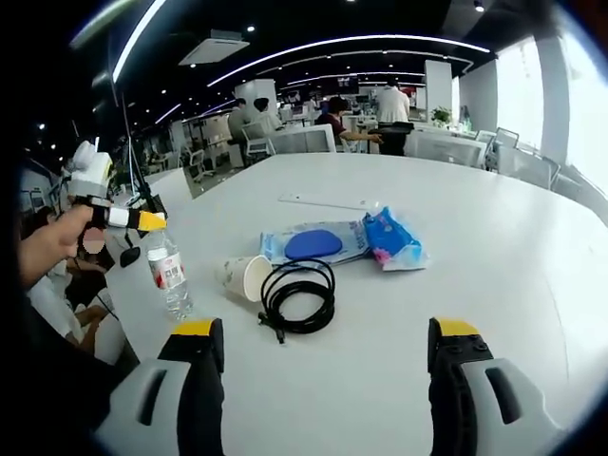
How far is the spot at (216, 154) from me, looking through this camera? Answer in mm. Answer in a sentence. The depth of the spot at (216, 154) is 4451 mm.
What depth would a depth sensor at the camera report for the spot at (416, 252)? Answer in mm. Answer in a sentence. The distance from the camera to the spot at (416, 252) is 310 mm.
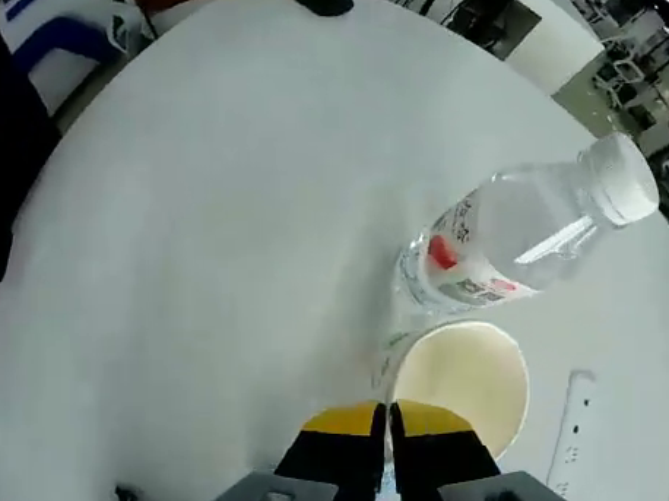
How far is the white power strip at pixel (571, 434) from me, looking through this camera? Answer in mm. Answer in a sentence. The depth of the white power strip at pixel (571, 434) is 217 mm.
What depth would a depth sensor at the camera report for the spot at (608, 306)? Answer in mm. Answer in a sentence. The distance from the camera to the spot at (608, 306) is 284 mm.
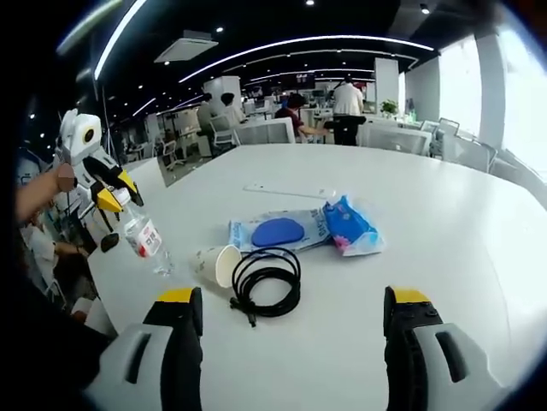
How far is the blue packet at pixel (349, 228) from me, looking through this camera? Answer in mm. Answer in a sentence. The depth of the blue packet at pixel (349, 228) is 332 mm.
What depth would a depth sensor at the camera report for the spot at (308, 235)? Answer in mm. Answer in a sentence. The distance from the camera to the spot at (308, 235) is 384 mm.
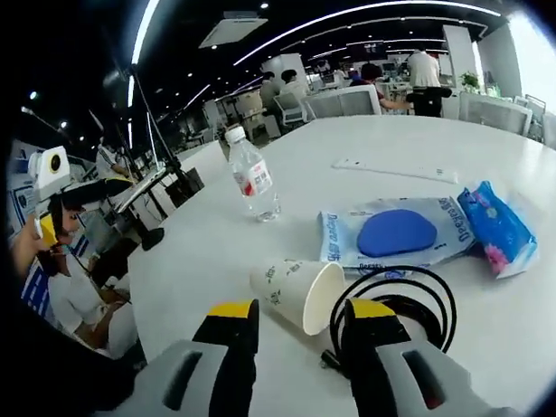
How far is the white table at pixel (209, 248) from me, looking through this camera? Answer in mm. Answer in a sentence. The depth of the white table at pixel (209, 248) is 374 mm.
What depth would a depth sensor at the camera report for the spot at (209, 217)? Answer in mm. Answer in a sentence. The distance from the camera to the spot at (209, 217) is 486 mm.
